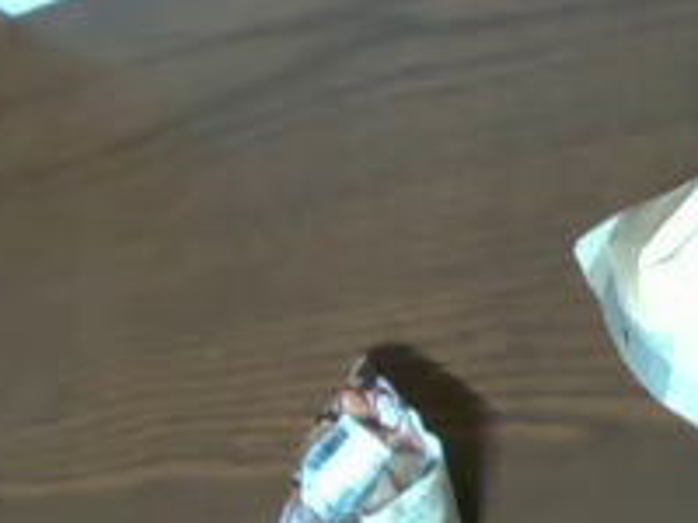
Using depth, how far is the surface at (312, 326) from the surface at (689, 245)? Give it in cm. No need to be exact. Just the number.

24

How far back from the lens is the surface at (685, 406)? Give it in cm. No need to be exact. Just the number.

42

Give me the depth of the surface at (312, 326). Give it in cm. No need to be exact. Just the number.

60

